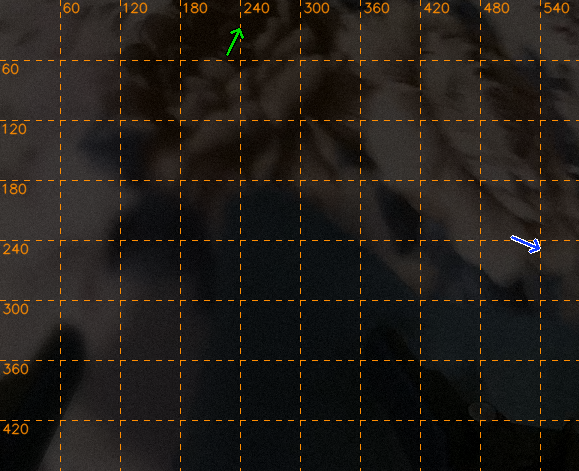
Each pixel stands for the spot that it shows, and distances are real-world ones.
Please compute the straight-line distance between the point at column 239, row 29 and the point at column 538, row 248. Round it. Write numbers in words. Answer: twenty-one centimetres
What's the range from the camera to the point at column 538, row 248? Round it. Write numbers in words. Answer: twenty-one centimetres
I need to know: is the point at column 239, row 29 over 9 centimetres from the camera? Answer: yes
